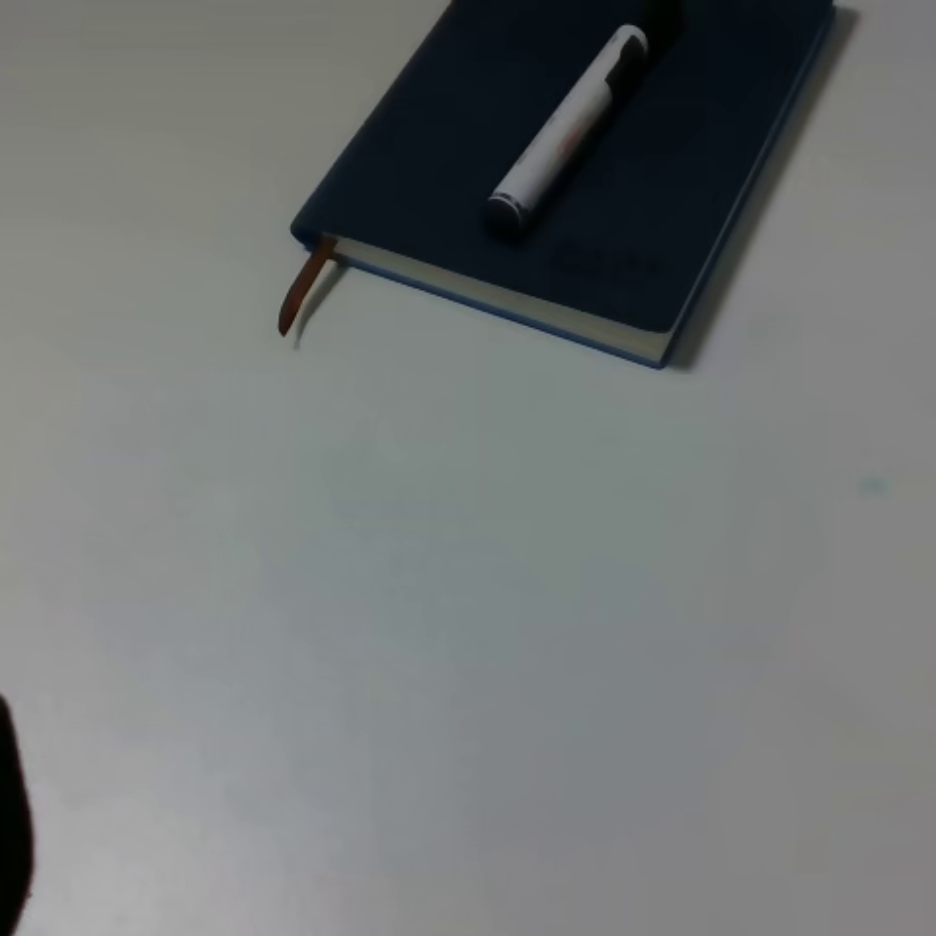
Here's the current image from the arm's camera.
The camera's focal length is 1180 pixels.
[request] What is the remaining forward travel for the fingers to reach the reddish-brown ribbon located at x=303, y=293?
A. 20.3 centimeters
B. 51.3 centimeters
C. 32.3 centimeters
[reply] C
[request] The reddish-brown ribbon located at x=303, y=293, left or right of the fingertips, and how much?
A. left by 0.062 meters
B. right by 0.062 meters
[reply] A
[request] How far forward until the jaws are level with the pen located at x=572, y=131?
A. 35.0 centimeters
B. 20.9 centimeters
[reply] A
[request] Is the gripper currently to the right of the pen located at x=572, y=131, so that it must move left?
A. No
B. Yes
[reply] A
